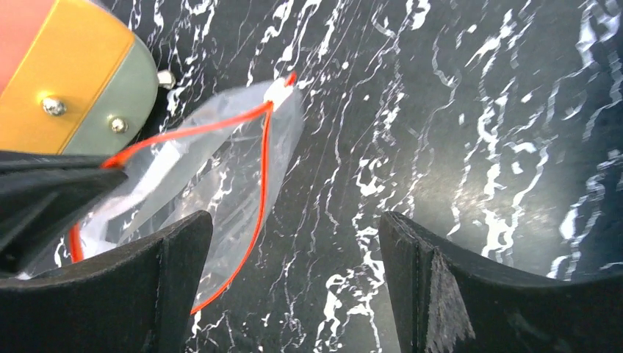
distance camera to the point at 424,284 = 9.3 cm
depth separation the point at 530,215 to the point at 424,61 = 4.9 cm
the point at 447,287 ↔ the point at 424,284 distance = 1.5 cm
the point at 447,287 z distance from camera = 7.9 cm
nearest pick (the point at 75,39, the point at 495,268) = The point at 495,268
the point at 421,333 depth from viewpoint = 9.5 cm
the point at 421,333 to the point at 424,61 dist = 31.2 cm
